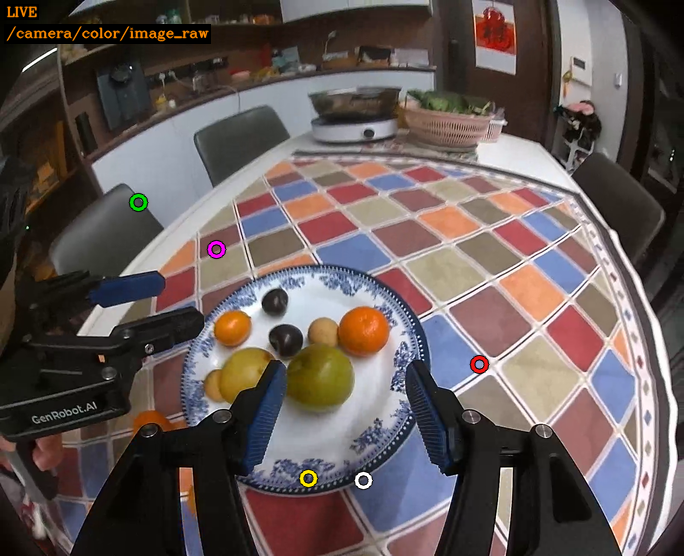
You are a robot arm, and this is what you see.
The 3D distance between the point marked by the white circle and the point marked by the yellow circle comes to 3.7 centimetres.
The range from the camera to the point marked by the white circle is 14.8 centimetres.
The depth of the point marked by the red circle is 19.7 centimetres.
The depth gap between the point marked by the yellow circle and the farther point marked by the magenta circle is 20.4 centimetres.
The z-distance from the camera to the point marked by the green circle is 59.7 centimetres.
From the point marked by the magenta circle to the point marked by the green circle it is 57.2 centimetres.
